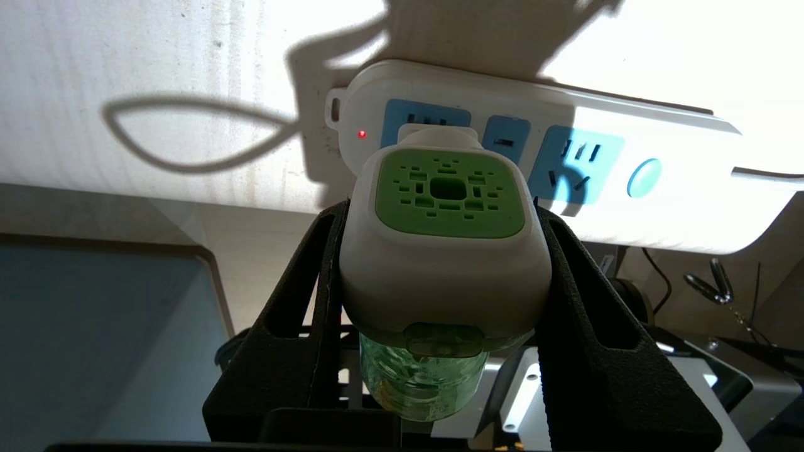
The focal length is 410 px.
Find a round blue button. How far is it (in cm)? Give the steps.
Pixel: (646, 174)
Edges: (631, 197), (657, 158)
Apparent span = sqrt((657 - 631)^2 + (197 - 158)^2) = 47 px
Physical span ≈ 2.0 cm
Depth = focal length * physical span / apparent span = 410 * 2.0 / 47 = 17.4 cm
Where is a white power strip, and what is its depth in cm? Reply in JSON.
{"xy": [657, 211], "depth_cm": 19.3}
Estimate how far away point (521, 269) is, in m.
0.085
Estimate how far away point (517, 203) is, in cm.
9.3
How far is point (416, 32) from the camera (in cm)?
17.4
